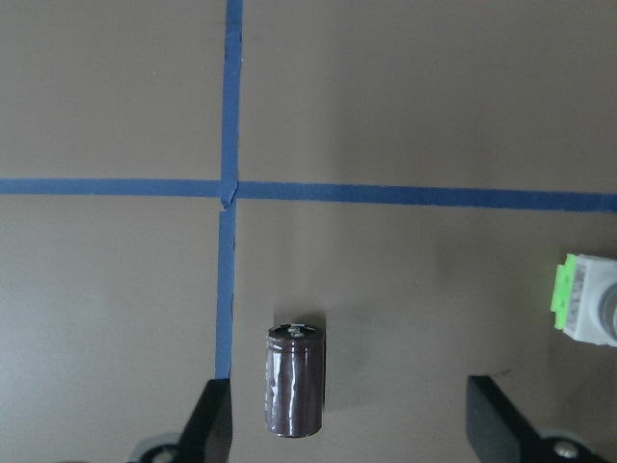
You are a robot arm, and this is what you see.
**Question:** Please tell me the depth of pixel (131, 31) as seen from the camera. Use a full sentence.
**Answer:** Along the camera's viewing axis, pixel (131, 31) is 261 millimetres out.

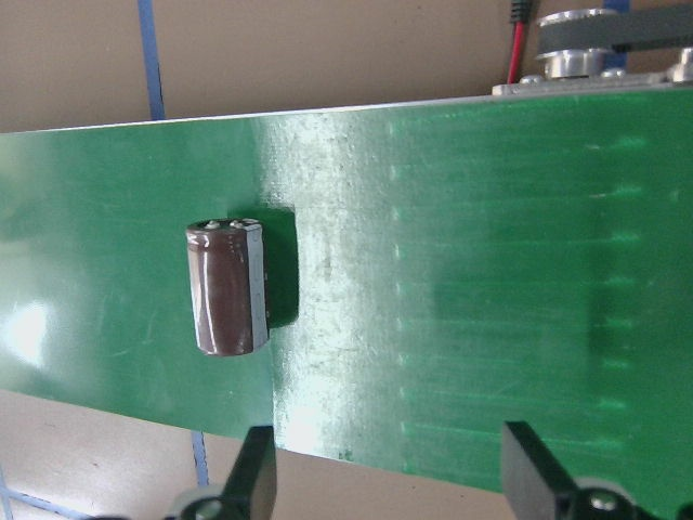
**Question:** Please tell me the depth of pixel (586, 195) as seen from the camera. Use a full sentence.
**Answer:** Along the camera's viewing axis, pixel (586, 195) is 166 millimetres out.

